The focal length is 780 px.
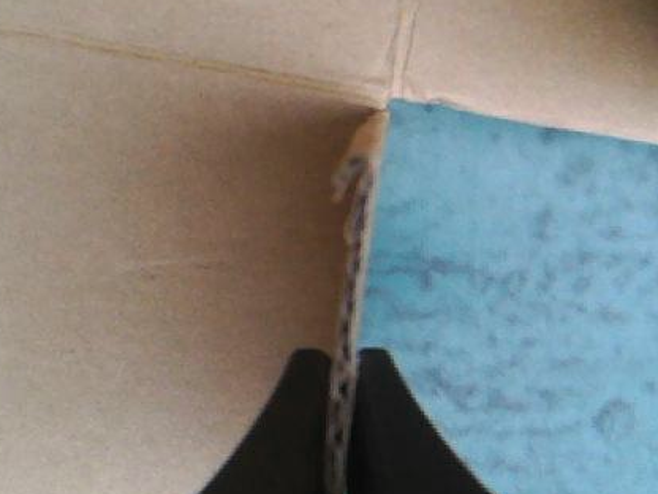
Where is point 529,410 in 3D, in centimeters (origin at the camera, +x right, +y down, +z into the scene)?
(4.4, 3.6, 17.7)

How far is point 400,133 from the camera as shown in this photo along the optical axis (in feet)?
0.522

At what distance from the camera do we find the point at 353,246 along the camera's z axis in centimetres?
16.1

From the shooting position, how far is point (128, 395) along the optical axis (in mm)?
161

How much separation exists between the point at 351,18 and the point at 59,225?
0.070 m

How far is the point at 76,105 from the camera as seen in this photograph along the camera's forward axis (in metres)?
0.148

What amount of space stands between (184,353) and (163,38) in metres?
0.063

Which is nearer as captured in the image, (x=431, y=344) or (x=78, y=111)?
(x=78, y=111)

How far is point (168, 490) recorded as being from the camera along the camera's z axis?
0.548 ft

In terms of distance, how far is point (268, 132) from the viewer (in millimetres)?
155

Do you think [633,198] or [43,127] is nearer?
[43,127]

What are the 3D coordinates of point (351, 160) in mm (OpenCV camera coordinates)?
(5, -18, 158)

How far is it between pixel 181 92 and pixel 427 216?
5.6cm

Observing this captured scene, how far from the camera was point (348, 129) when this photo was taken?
157 millimetres

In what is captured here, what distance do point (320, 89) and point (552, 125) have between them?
5.0 cm

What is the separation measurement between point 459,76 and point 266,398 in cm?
7.8

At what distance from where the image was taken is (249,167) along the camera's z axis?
0.510 feet

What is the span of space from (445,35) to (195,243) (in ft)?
0.215

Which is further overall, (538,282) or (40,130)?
(538,282)

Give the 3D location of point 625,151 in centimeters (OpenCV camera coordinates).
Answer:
(6.4, -2.1, 16.8)

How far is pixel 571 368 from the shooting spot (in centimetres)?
17.6
